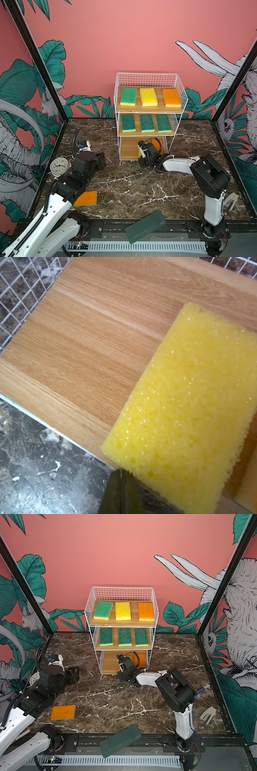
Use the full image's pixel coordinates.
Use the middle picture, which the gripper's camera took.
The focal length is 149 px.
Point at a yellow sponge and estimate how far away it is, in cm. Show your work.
Position in the image: (189, 404)
Endpoints: (152, 489), (241, 327)
Size in the image = √((241 - 152)² + (489 - 327)²) = 185 px
Real size ≈ 11.6 cm
Depth = focal length · real size / size in the image = 149 · 11.6 / 185 = 9.3 cm
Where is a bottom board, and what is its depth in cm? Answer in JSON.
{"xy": [81, 348], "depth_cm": 12.6}
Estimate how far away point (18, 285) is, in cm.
12.1
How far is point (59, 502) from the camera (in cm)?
11.3
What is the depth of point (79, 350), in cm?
12.6
